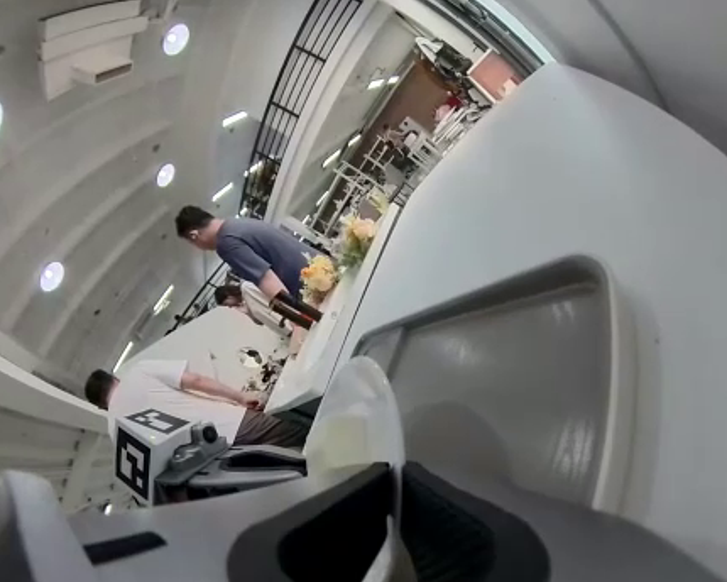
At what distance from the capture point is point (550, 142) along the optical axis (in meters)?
0.258

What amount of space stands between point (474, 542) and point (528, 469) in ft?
0.213

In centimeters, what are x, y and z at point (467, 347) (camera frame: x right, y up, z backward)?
(7.9, -4.2, -17.9)

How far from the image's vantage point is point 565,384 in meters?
0.096

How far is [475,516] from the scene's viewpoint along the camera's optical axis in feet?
0.162

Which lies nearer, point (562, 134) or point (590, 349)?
point (590, 349)

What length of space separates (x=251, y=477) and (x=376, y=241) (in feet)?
2.494

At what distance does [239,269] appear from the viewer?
3.986 ft

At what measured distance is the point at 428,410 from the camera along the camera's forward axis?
178mm

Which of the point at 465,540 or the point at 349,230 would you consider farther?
the point at 349,230

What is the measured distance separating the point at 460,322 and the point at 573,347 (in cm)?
10.5

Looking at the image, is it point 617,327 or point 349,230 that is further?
point 349,230

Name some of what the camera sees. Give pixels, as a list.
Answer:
- plate (355,413)

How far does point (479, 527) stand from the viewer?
47 millimetres

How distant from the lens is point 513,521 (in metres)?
0.044

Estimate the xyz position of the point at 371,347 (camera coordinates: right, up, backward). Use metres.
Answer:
(0.010, -0.076, -0.335)

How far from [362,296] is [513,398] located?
0.559m

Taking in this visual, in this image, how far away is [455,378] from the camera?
17.3 centimetres
